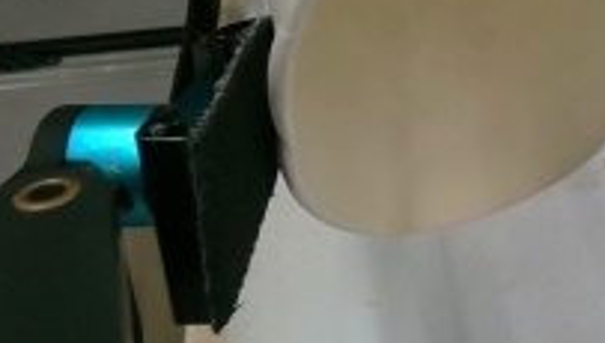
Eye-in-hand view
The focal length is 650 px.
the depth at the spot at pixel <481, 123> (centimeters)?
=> 10 cm or so.
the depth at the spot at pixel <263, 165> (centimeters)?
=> 10 cm or so.
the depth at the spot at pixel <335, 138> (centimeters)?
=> 10 cm or so.
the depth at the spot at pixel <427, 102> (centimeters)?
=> 10 cm or so.
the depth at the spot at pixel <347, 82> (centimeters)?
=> 10 cm or so.
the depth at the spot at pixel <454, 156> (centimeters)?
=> 11 cm or so.
